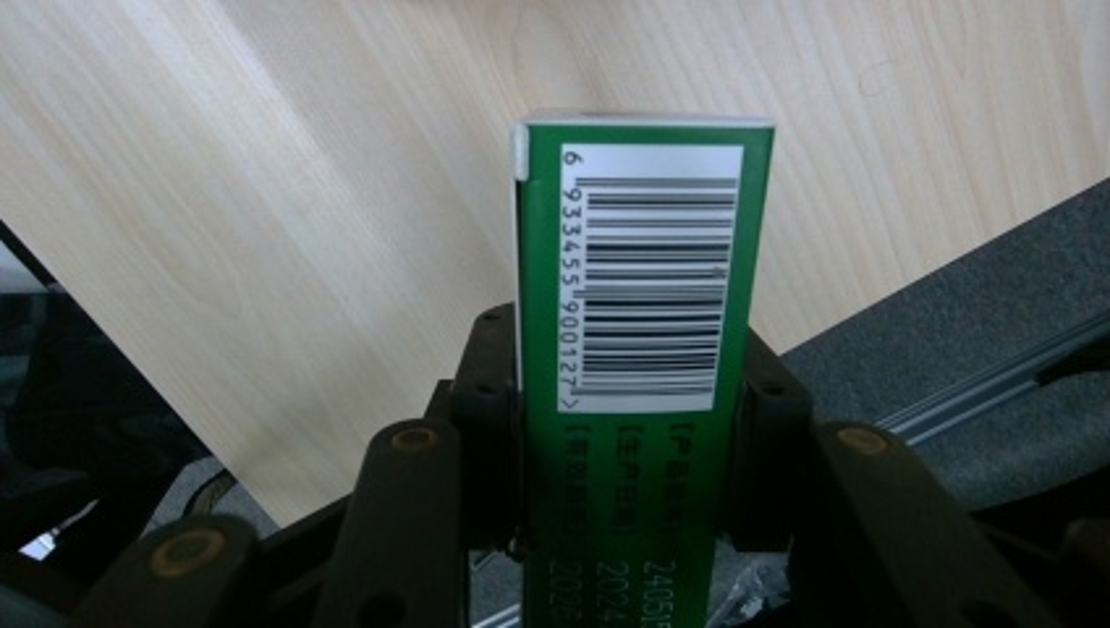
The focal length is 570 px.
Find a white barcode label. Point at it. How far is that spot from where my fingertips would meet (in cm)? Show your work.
Where the fingertips would meet: at (599, 346), depth ≈ 11.2 cm
White barcode label: at (650, 194), depth ≈ 6.8 cm
Ahead = object depth - fingertip depth = 6.8 - 11.2 = -4.4 cm
Right of the fingertips ≈ 0.3 cm
Down from the fingertips ≈ -2.1 cm
Straight-line distance = √(ahead² + right² + down²) = √((-4.4)² + 0.3² + (-2.1)²) = 4.9 cm
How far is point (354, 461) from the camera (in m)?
0.31
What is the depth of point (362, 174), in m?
0.27
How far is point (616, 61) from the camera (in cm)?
26.0
